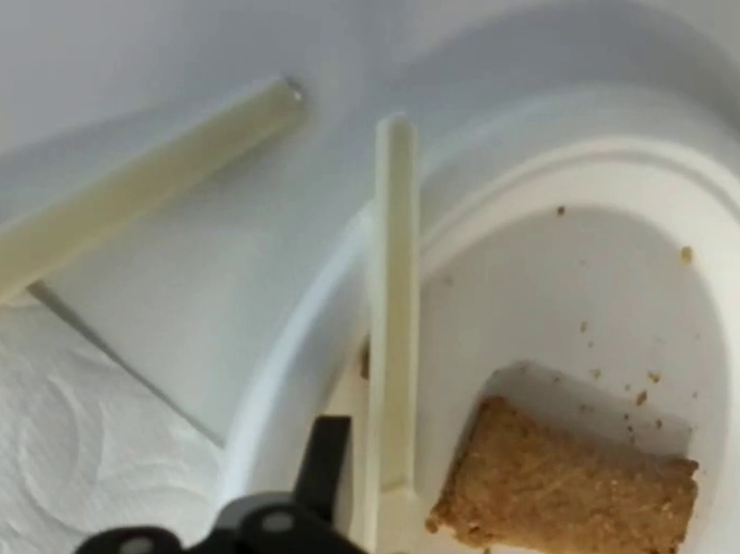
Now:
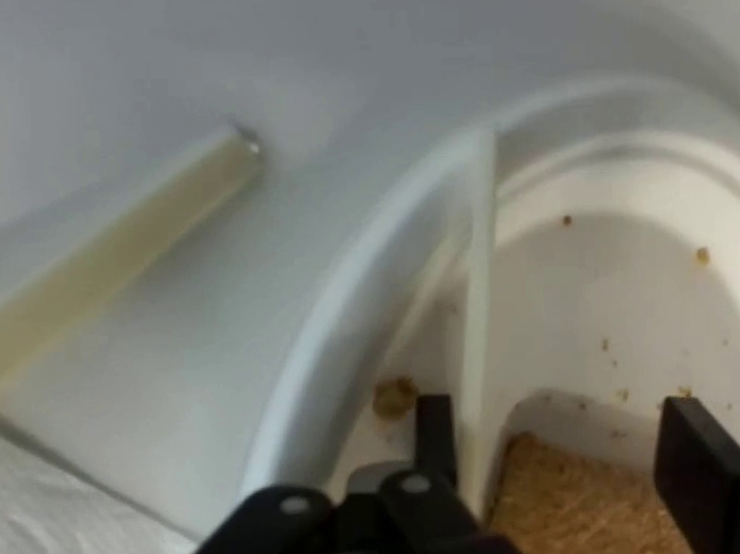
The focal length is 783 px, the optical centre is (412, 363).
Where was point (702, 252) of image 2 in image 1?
[686, 251]
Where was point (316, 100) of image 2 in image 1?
[358, 63]
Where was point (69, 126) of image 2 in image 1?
[144, 54]
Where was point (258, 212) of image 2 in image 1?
[293, 154]
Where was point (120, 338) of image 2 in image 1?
[160, 243]
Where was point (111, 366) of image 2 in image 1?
[149, 266]
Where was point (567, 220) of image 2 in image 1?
[561, 210]
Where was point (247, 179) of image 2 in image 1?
[287, 123]
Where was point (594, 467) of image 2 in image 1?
[556, 429]
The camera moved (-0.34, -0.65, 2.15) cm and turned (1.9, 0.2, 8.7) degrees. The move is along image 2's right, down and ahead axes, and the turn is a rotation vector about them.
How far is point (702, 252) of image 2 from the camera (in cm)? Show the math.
Match in image 1: (686, 251)
Lens distortion: small
With the camera's turn undone = (686, 251) rotated by (-1.9, -0.2, -8.7) degrees = (664, 238)
Parallax in x = 664 - 702 = -38 px
Pixels from centre = 664 - 412 = 252 px
Depth = (focal length × move right - pixels from centre × move ahead) / parallax = (783 × (-0.34) - 252 × 2.15) / (-38) = (-266.22 - 541.8) / (-38) = -808.02 / (-38) = 21.3 cm
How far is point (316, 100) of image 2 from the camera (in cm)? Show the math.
Match in image 1: (358, 63)
Lens distortion: small
With the camera's turn undone = (358, 63) rotated by (-1.9, -0.2, -8.7) degrees = (314, 104)
Parallax in y = 104 - 100 = 4 px, too small to triangulate
Estimated depth ≈ 14.6 cm
